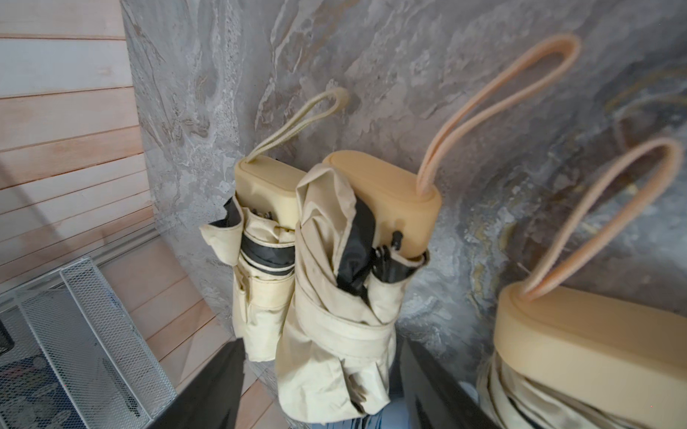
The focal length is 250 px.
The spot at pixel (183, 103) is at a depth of 22.7 cm.
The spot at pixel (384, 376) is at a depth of 13.9 cm.
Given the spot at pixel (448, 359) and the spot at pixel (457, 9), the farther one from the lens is the spot at pixel (448, 359).
